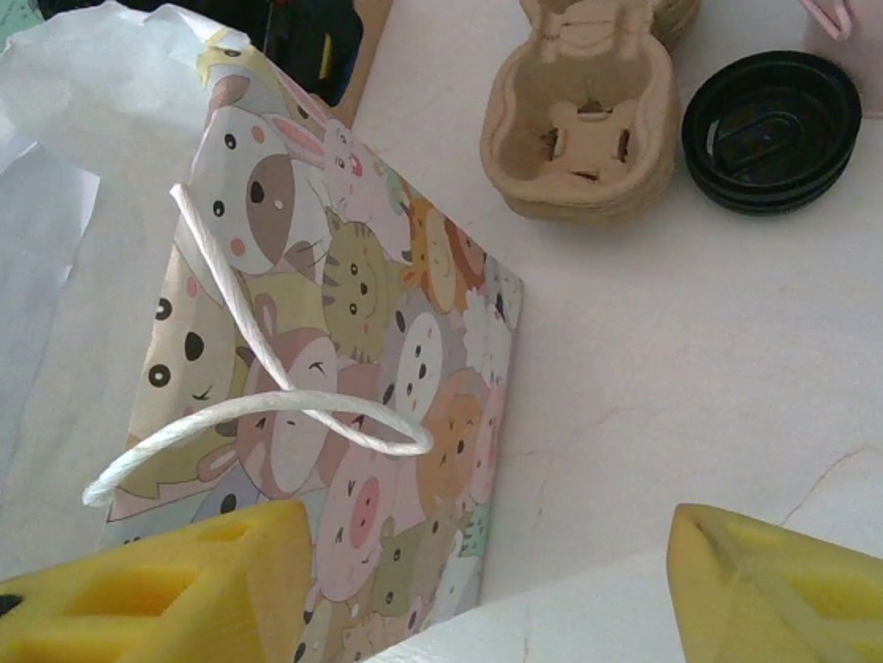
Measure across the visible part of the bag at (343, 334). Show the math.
True size ≈ 21.9 cm
Endpoints: (112, 354), (517, 320)
Size in pixels = √((517 - 112)² + (354 - 320)²) = 406 px
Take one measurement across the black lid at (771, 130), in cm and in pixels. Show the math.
True size ≈ 9.1 cm
Endpoints: (771, 53), (771, 212)
Size in pixels = 212 - 53 = 159 px
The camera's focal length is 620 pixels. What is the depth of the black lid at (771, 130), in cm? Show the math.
Distance = focal length · true size / size in pixels = 620 · 9.1 / 159 = 35.5 cm
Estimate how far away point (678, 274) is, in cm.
37.9
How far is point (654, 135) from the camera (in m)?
0.323
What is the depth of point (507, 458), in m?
0.388
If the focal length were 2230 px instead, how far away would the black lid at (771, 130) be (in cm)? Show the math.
Distance = focal length · true size / size in pixels = 2230 · 9.1 / 159 = 127.6 cm
